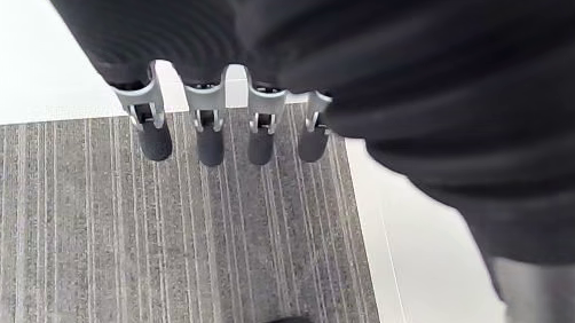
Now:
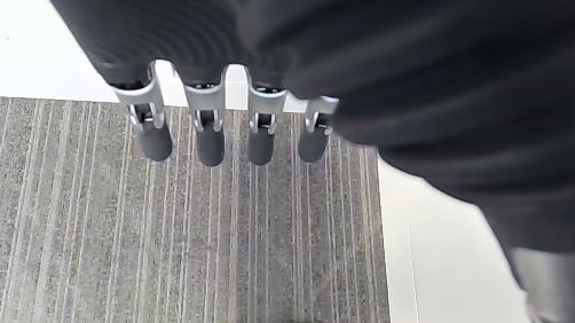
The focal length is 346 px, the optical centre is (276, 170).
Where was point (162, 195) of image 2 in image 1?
[131, 208]
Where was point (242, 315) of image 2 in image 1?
[228, 318]
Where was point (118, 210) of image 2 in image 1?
[88, 230]
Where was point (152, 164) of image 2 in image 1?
[117, 177]
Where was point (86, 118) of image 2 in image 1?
[42, 140]
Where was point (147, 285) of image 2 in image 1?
[127, 302]
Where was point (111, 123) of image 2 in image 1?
[69, 141]
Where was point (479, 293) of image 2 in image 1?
[451, 268]
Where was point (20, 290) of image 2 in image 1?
out of view
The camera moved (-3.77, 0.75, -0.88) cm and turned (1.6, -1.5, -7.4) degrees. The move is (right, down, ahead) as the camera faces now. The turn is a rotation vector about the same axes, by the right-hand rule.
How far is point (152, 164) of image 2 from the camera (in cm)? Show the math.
In image 1: (117, 177)
Lens distortion: small
Corrected for the turn = (117, 177) rotated by (-1.6, 1.5, 7.4) degrees = (128, 167)
Disparity in x = 128 − 152 = -24 px
Pixels from centre = 128 − 276 = -148 px
Depth = (focal length × move right − pixels from centre × move ahead) ÷ disparity = (346 × (-3.77) − (-148) × (-0.88)) ÷ (-24) = (-1304.42 − 130.24) ÷ (-24) = -1434.66 ÷ (-24) = 59.8 cm
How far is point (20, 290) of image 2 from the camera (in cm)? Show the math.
In image 1: out of view, so can't triangulate
Depth ≈ 53.2 cm
